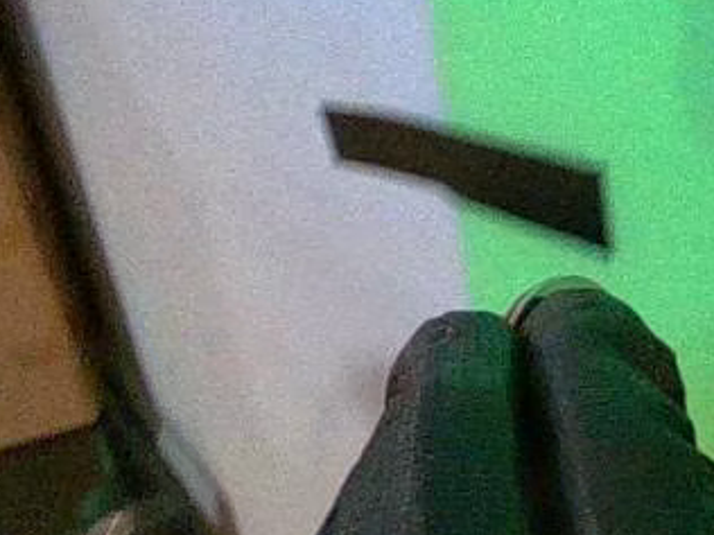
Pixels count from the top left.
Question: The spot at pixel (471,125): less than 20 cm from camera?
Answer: yes

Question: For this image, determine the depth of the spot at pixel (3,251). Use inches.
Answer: 23 in

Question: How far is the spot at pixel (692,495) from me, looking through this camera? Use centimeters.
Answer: 6 cm

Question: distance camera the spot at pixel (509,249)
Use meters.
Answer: 0.17 m

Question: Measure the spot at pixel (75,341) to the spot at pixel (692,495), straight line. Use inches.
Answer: 23 in

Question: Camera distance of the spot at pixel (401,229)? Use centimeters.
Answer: 21 cm

